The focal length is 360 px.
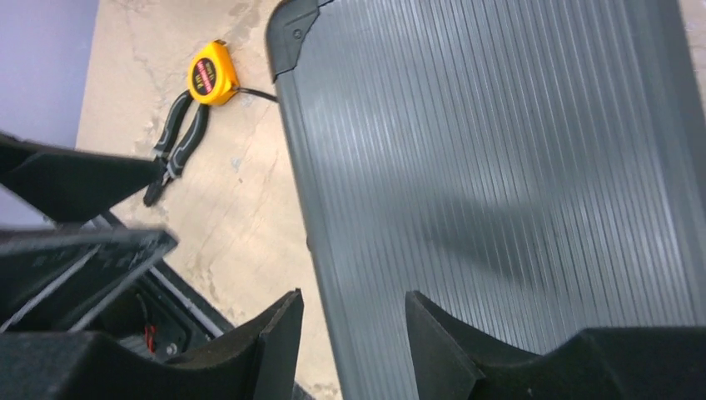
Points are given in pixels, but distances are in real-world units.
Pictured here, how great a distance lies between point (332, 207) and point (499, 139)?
0.351 ft

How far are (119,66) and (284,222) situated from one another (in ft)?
1.16

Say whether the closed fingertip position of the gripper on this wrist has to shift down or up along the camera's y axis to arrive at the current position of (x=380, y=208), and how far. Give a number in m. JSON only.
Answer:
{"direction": "up", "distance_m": 0.033}

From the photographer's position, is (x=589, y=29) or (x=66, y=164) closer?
(x=589, y=29)

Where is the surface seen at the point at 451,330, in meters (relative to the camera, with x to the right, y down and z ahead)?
(0.023, 0.032, 0.091)

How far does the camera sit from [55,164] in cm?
22.8

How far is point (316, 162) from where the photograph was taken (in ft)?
0.77

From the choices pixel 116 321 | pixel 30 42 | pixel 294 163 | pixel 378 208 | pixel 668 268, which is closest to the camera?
pixel 668 268

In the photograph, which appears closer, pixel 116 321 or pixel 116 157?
pixel 116 157

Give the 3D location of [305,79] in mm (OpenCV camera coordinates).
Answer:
(-35, -80, 233)

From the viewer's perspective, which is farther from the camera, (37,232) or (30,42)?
(30,42)

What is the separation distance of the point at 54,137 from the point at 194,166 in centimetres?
31.0

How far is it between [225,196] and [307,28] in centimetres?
24.9

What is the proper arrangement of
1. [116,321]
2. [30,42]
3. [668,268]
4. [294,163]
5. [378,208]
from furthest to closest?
1. [30,42]
2. [116,321]
3. [294,163]
4. [378,208]
5. [668,268]

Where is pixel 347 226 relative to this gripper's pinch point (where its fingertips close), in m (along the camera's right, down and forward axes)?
(-0.005, -0.022, 0.082)

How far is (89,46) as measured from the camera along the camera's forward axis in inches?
21.20

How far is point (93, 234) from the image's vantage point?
0.17 meters

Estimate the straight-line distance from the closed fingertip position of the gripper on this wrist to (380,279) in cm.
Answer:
7.7

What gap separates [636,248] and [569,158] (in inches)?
1.93

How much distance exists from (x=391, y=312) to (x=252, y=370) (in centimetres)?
15.7

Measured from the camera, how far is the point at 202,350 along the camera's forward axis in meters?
0.08

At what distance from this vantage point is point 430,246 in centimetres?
20.4

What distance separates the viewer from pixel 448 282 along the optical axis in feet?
0.66

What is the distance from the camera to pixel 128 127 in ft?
1.64

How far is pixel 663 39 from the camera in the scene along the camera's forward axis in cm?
15.0

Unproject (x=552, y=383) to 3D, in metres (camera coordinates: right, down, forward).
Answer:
(0.023, 0.022, 0.043)

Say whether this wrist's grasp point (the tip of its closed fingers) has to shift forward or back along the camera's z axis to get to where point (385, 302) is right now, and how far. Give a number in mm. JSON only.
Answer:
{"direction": "forward", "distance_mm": 74}
